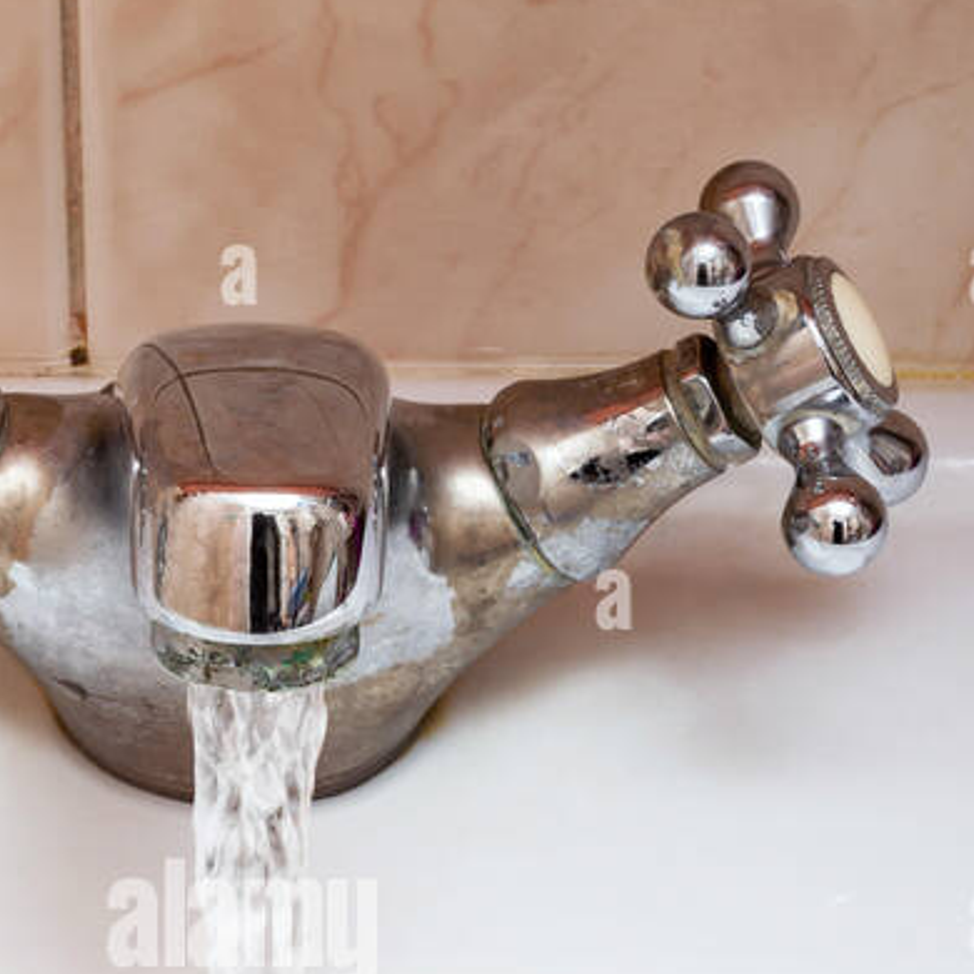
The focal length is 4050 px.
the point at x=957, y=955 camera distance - 59.0 centimetres.
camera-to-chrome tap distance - 51.6 centimetres.
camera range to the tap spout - 51.2 centimetres.
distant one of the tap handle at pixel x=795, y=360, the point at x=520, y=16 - The point at x=520, y=16.
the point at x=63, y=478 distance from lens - 56.6 centimetres.
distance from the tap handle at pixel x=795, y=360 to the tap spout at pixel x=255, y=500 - 8.5 centimetres.
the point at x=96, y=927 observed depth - 59.9 centimetres.
